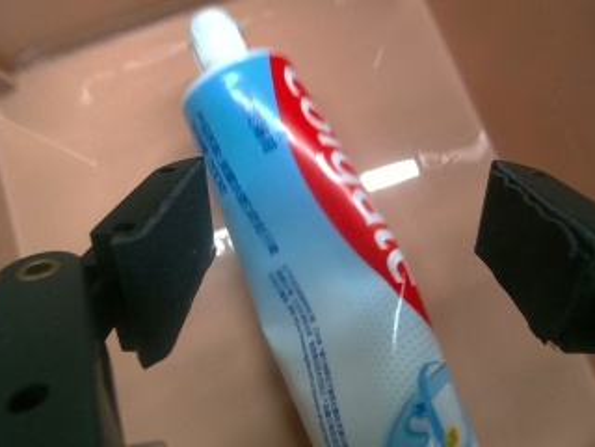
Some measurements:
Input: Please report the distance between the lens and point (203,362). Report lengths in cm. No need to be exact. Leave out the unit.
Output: 14
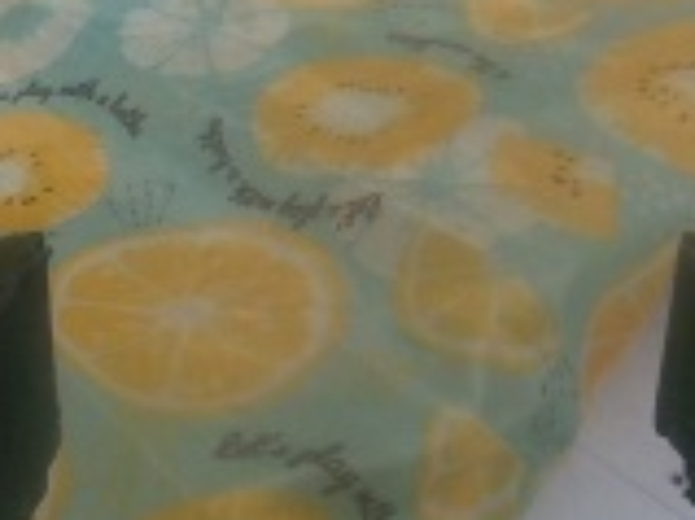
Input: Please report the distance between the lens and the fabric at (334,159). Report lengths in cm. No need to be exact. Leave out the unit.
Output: 18
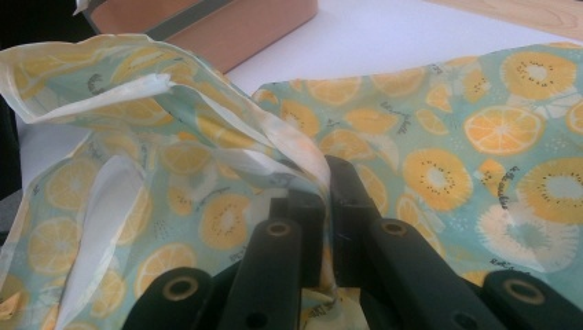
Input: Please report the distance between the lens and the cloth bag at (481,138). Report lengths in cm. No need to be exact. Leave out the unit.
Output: 22
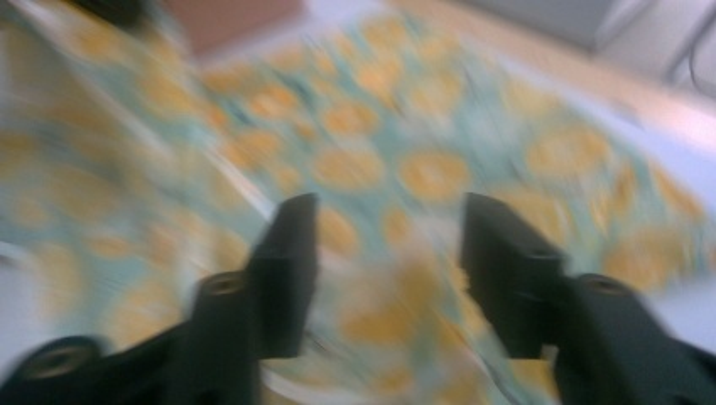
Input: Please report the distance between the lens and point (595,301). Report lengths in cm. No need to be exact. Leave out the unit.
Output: 6
